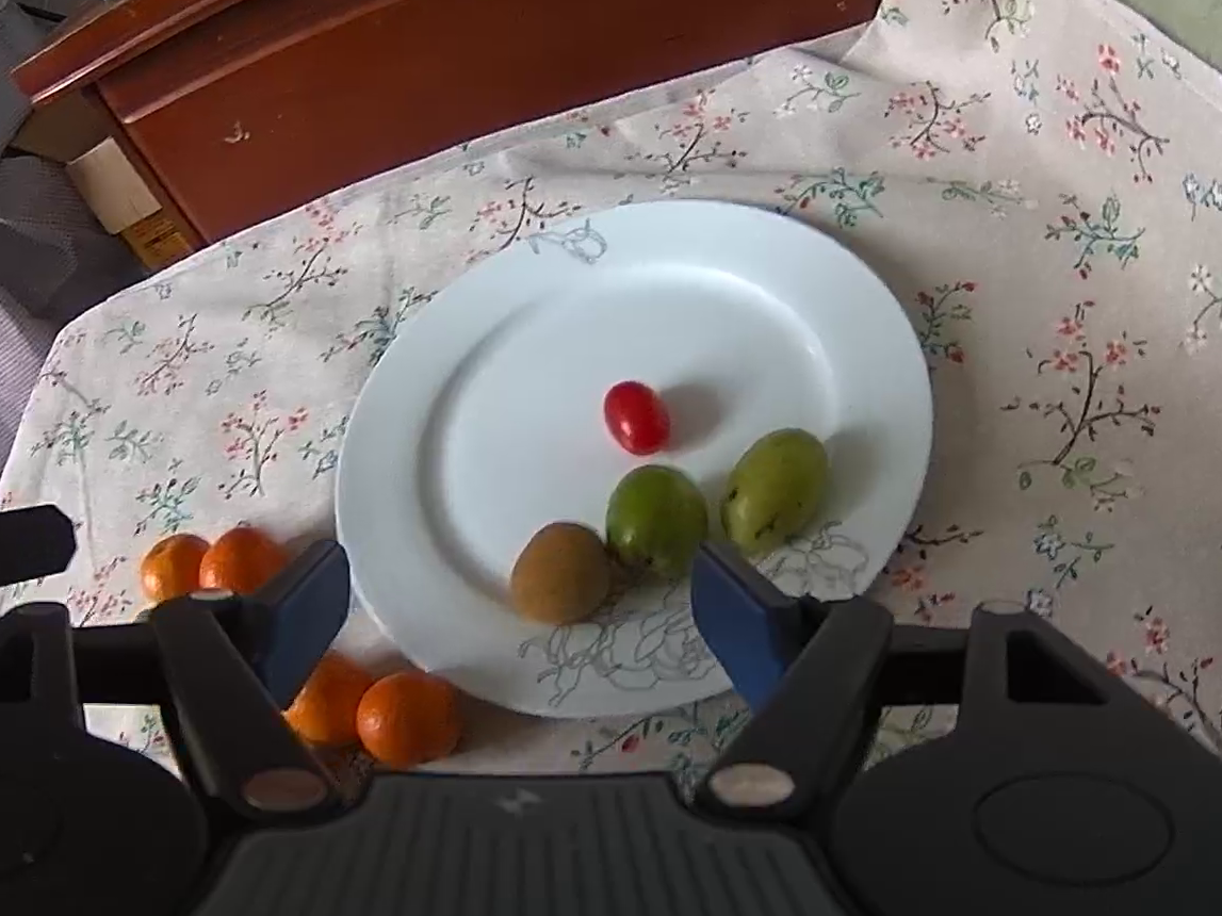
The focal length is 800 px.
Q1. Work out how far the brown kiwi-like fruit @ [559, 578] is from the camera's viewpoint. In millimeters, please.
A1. Around 215 millimeters.

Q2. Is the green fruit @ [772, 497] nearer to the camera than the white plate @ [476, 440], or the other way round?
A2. The green fruit.

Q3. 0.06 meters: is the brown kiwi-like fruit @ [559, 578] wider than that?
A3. No.

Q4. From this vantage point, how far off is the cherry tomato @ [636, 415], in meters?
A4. Around 0.251 meters.

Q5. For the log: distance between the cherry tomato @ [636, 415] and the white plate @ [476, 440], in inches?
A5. Around 2.5 inches.

